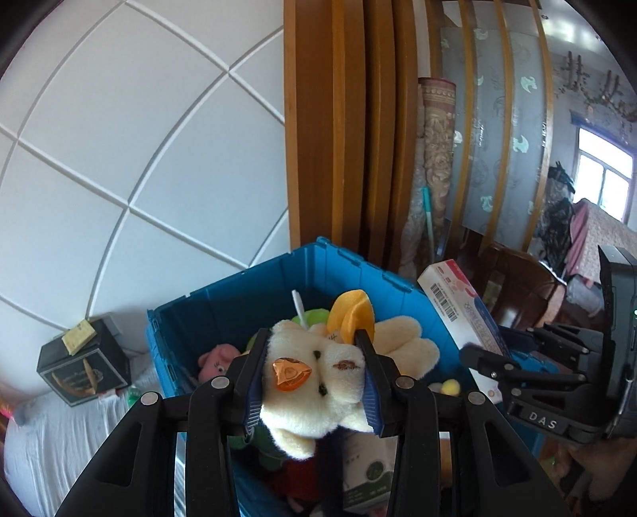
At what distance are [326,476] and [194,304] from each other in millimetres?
363

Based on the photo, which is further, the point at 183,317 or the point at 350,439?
the point at 183,317

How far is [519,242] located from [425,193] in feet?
1.977

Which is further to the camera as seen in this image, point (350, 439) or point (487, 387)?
point (350, 439)

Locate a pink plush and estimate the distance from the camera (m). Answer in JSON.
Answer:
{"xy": [213, 360], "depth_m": 0.421}

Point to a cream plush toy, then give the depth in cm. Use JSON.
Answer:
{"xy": [319, 382], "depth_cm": 9.4}

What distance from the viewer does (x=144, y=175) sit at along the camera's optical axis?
45.7cm

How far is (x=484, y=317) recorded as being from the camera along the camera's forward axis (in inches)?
6.80

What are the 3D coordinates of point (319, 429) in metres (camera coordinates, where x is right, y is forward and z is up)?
(0.002, 0.089, -0.067)

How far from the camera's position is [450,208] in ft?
3.798

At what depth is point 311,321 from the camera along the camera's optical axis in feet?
1.392

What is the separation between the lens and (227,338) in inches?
18.95

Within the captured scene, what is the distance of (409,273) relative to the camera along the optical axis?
1.127 metres

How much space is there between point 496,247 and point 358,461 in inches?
36.95

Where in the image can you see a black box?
(84, 370)

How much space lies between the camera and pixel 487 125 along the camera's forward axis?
824 millimetres

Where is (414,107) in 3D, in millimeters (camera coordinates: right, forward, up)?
(357, 678, 587)

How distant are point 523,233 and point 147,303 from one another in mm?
1582

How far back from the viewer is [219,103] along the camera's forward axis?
1.584ft

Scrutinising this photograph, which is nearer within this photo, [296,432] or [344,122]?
[296,432]

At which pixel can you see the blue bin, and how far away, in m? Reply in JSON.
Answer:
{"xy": [255, 294], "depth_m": 0.495}
